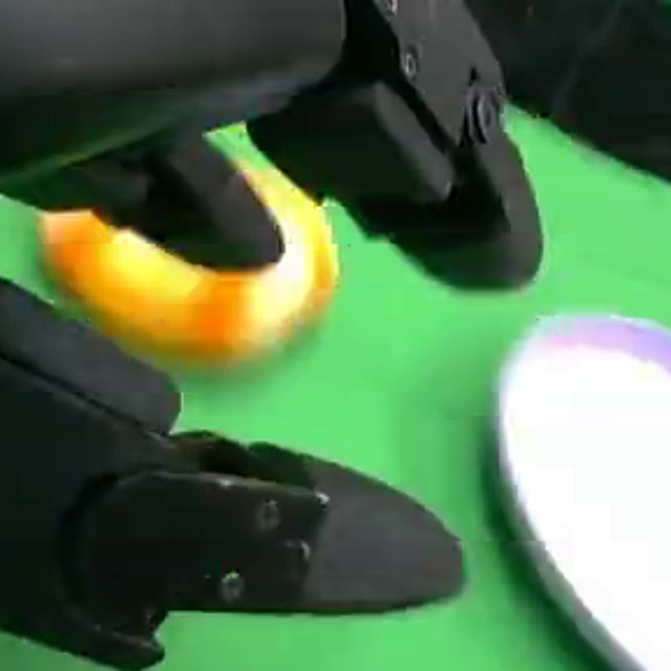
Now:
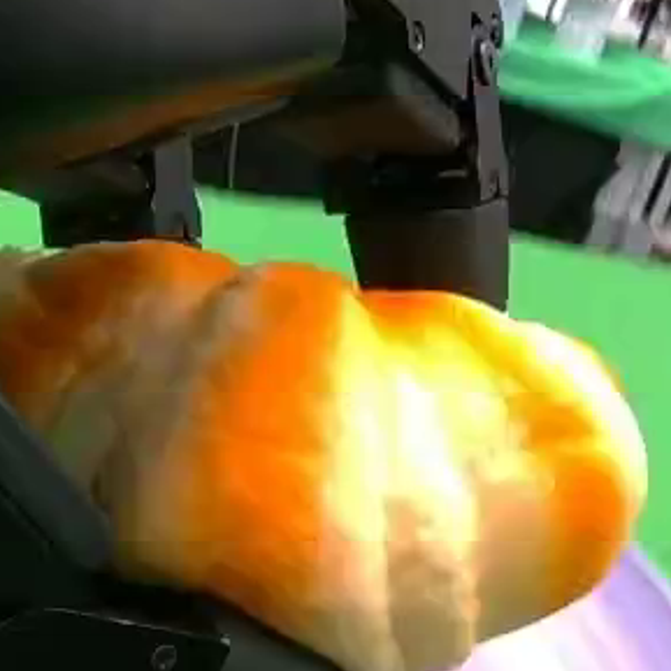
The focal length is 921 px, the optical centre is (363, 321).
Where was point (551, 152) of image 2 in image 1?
out of view
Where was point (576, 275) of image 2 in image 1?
out of view
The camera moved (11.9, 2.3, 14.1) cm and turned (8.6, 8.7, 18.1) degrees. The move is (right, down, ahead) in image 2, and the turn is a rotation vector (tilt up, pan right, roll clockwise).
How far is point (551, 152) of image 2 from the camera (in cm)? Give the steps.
In image 1: out of view, so can't triangulate
Estimated depth ≈ 96.3 cm
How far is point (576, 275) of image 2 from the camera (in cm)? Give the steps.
In image 1: out of view, so can't triangulate
Estimated depth ≈ 55.6 cm
